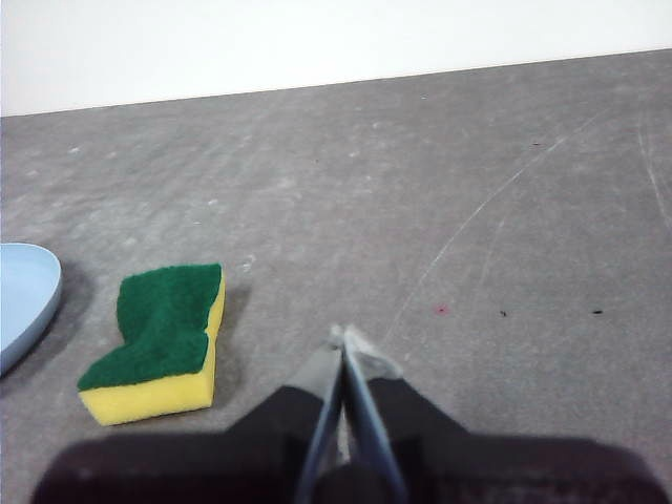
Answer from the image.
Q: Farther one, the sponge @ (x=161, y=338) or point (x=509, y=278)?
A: point (x=509, y=278)
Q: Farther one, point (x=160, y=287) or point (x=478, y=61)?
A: point (x=478, y=61)
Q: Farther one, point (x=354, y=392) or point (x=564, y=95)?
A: point (x=564, y=95)
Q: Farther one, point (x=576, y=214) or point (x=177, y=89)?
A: point (x=177, y=89)
